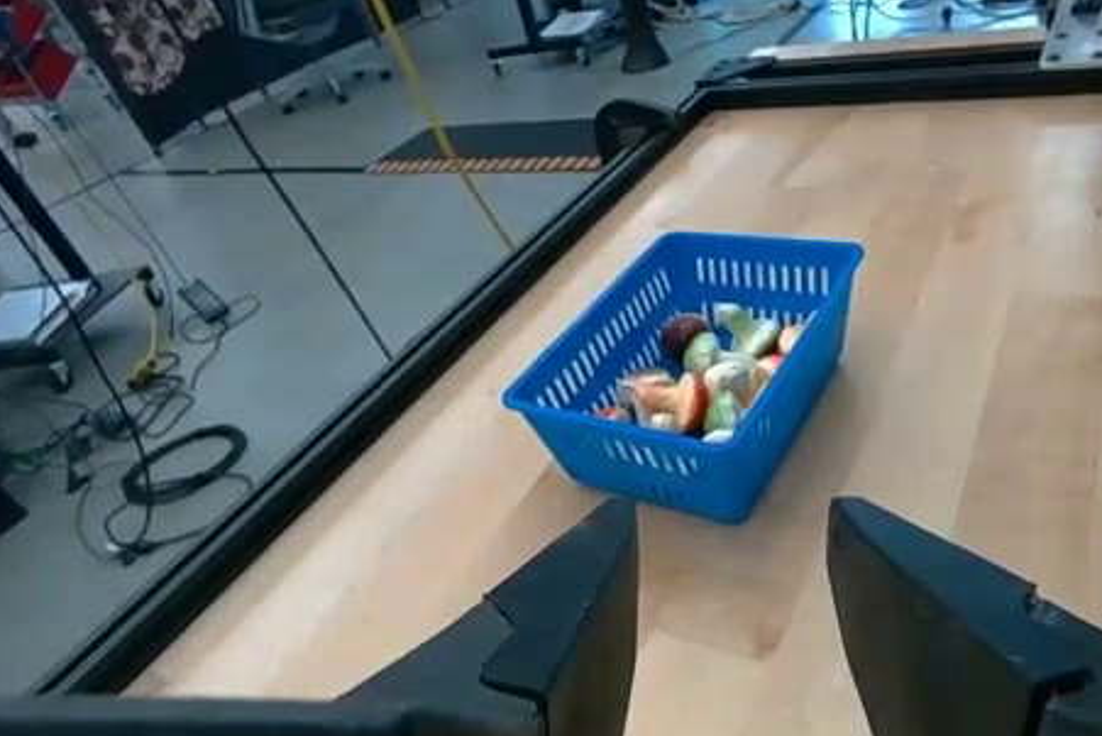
Question: Is the blue perforated basket at pixel (778,275) too wide to fit between gripper fingers that open to 300mm?
A) No
B) Yes
Answer: A

Question: Does the blue perforated basket at pixel (778,275) have to move left or right to be centred horizontally in the picture?
A) left
B) right
Answer: A

